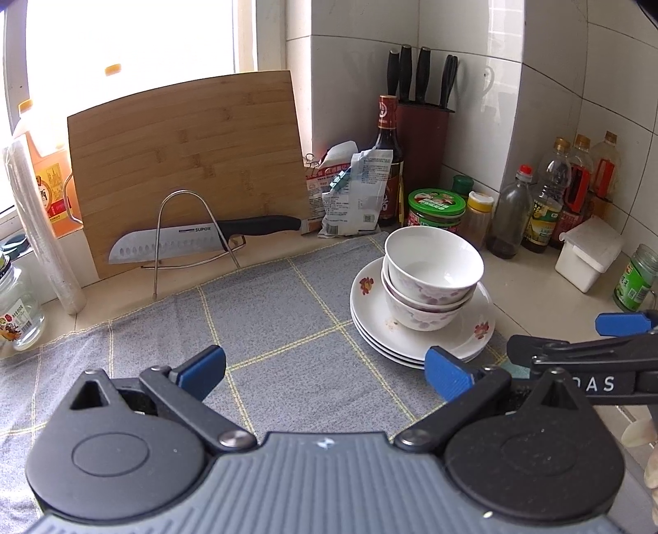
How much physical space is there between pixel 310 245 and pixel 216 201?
0.18 metres

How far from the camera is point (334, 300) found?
1.373 ft

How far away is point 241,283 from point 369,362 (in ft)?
0.73

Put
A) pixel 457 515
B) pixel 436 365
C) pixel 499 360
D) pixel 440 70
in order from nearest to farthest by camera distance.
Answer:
pixel 457 515 < pixel 436 365 < pixel 499 360 < pixel 440 70

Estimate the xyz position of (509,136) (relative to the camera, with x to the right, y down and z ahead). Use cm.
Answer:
(31.7, -24.0, 41.9)

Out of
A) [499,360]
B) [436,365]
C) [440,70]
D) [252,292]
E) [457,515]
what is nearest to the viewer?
[457,515]

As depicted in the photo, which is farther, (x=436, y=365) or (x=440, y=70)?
(x=440, y=70)

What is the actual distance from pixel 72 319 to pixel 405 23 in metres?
0.83

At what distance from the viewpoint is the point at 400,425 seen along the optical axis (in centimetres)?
27.5

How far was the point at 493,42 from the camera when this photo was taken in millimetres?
351

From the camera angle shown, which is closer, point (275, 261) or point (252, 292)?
point (252, 292)

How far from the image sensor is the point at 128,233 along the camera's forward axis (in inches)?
14.48

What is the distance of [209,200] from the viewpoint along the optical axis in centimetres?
41.4

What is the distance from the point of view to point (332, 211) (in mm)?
512

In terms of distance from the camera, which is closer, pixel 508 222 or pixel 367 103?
pixel 508 222

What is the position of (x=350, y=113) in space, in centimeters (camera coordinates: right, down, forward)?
(4.8, -31.2, 52.7)

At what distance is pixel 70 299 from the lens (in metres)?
0.37

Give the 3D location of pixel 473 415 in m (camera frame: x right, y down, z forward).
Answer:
(0.039, 0.037, 0.068)

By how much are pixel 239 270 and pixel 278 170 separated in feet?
0.54

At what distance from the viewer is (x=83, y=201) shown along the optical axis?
12.71 inches

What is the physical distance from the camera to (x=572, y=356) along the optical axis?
0.10 meters

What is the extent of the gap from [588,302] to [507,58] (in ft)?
1.49

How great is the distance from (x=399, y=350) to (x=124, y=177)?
16.69 inches
